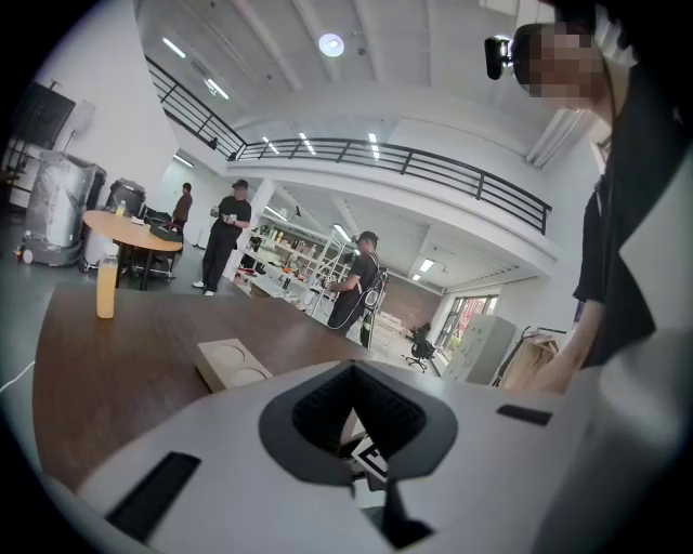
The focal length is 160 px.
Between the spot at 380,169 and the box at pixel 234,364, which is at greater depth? the spot at 380,169
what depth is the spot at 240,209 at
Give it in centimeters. approx. 202.0 centimeters
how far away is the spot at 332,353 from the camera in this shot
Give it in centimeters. approx. 73.3 centimeters
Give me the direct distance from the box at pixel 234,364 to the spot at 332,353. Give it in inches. approx. 19.5 inches
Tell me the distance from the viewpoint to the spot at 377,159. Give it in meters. approx. 2.476 meters
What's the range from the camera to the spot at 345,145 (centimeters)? approx. 269.2 centimeters
